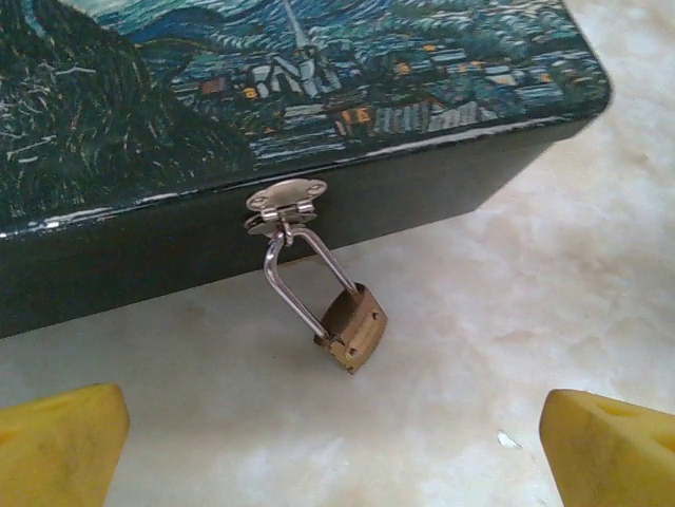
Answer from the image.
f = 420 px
[request] For the hasp at (286, 202) and the padlock at (353, 329), whose distance to the camera is larger?
A: the padlock
B: the hasp
[reply] A
[request] Tell me the distance from the camera to the point at (631, 106).
A: 27 centimeters
B: 7 centimeters
C: 53 centimeters
D: 13 centimeters
[reply] A
[request] how far between the hasp at (286, 202) and the padlock at (353, 329)
A: 7 centimeters
B: 4 centimeters
[reply] A
[request] From the camera, how far is the point at (21, 92)?
A: 10 centimeters
B: 20 centimeters
C: 81 centimeters
D: 40 centimeters
[reply] A
[request] Estimate, in the real 3D scene, the distance from the point at (21, 92) to the point at (631, 106).
A: 15 centimeters
B: 3 centimeters
C: 7 centimeters
D: 32 centimeters
[reply] D
[request] Is the camera closer to the point at (591, 250) than to the point at (61, 190)?
A: Yes
B: No
[reply] B
[request] How much distance separates the camera from the point at (109, 324)?
A: 17 centimeters
B: 80 centimeters
C: 37 centimeters
[reply] A
[request] distance between the point at (61, 190) and the point at (109, 324)?
A: 14 centimeters
B: 23 centimeters
C: 9 centimeters
[reply] C
